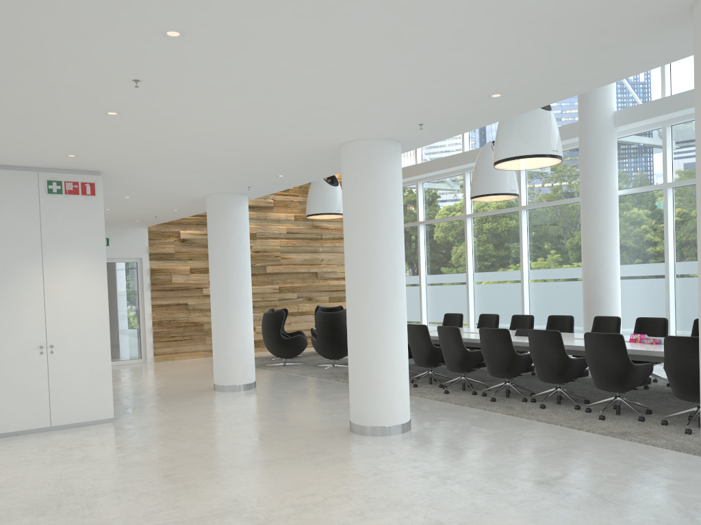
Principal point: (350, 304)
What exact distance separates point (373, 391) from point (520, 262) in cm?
803

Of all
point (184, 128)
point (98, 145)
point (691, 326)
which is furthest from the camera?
point (691, 326)

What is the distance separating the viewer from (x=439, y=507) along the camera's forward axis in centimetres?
427

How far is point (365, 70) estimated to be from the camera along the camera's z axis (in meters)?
4.29

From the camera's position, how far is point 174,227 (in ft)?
46.4

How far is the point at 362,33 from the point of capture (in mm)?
3659

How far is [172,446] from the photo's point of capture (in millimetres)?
6258

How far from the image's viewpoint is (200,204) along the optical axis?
10.5m

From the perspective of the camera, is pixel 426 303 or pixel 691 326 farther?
pixel 426 303

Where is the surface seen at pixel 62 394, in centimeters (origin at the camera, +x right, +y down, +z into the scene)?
(-342, 108, 722)

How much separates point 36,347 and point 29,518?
3214mm

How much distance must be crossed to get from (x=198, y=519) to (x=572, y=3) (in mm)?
3995

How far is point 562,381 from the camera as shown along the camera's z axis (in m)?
7.30

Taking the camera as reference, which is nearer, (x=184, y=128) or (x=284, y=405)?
(x=184, y=128)

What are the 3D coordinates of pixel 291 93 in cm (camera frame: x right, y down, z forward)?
(-46, -165, 472)

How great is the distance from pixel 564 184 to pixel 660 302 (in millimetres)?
3129

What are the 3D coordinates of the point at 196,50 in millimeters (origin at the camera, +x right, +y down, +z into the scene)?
(-966, -1601, 3817)

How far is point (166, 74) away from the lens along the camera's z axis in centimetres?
422

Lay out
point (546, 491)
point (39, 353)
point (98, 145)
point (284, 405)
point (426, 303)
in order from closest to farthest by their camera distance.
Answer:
point (546, 491)
point (98, 145)
point (39, 353)
point (284, 405)
point (426, 303)

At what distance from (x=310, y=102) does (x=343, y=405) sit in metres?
4.34

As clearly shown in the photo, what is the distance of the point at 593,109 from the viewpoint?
432 inches

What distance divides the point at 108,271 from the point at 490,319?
8329mm

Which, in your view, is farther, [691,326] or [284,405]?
[691,326]
